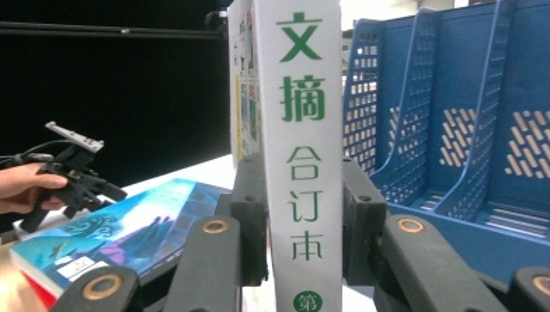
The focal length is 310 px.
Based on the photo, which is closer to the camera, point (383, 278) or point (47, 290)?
point (383, 278)

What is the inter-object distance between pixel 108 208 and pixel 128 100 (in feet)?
3.415

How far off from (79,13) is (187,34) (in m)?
0.458

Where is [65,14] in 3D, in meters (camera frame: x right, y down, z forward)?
(-0.787, -0.530, 1.113)

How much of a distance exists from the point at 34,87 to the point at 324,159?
1.354 metres

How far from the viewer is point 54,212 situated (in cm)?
50.5

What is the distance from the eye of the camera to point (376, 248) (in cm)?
7.5

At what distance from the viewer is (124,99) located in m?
1.298

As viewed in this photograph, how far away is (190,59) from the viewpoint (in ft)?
4.919

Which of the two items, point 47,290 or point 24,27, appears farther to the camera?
point 24,27

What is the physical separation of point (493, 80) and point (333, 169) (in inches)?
15.31

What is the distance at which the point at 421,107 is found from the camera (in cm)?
43.7

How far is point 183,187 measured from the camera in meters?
0.472

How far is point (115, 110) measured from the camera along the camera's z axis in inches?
50.37

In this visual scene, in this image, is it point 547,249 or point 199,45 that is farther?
point 199,45

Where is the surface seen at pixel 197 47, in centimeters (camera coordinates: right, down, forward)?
(-39.2, -54.6, 151.9)

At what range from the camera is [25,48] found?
3.395 feet

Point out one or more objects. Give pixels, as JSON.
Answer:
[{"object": "rack", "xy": [474, 128]}]
